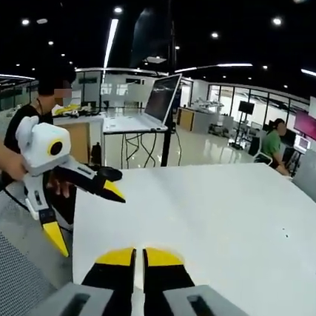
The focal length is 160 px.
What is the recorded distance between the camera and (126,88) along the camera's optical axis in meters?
5.370

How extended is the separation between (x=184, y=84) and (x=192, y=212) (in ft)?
18.614

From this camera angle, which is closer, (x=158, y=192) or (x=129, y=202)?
(x=129, y=202)

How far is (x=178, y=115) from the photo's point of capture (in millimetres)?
5409

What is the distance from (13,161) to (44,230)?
0.138 meters

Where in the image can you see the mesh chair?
[4,279]

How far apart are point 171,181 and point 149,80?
18.798ft

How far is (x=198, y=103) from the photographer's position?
5100 mm

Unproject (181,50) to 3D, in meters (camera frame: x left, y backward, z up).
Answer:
(-0.817, -3.861, 3.245)

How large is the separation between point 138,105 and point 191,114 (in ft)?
6.506

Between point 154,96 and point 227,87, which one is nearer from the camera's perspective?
point 154,96

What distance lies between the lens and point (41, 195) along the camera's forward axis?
167 mm

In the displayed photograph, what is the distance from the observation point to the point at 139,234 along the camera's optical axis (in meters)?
0.321

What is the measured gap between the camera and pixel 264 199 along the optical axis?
528 millimetres

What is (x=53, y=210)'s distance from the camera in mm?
164

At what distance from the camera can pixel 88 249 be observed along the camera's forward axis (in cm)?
25.4

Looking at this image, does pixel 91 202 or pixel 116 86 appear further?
pixel 116 86

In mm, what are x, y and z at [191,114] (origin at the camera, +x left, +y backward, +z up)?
(-1107, -4909, 1409)
